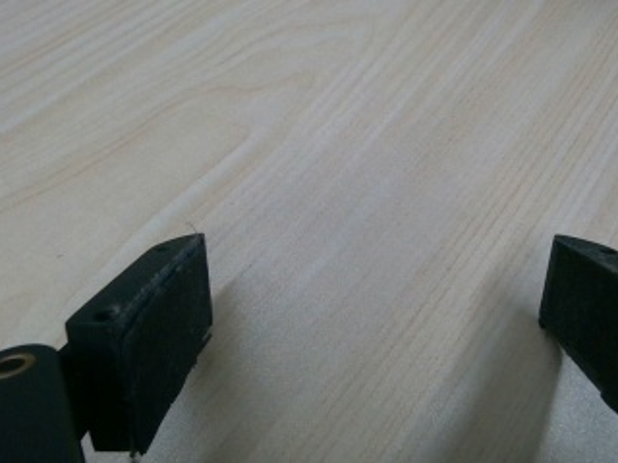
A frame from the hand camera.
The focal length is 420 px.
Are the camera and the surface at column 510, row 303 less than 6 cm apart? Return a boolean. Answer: False
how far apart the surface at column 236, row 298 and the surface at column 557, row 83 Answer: 12 cm.
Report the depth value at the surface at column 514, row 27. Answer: 15 cm.
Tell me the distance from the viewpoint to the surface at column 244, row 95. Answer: 14 cm.
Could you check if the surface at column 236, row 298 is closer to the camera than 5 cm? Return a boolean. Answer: False
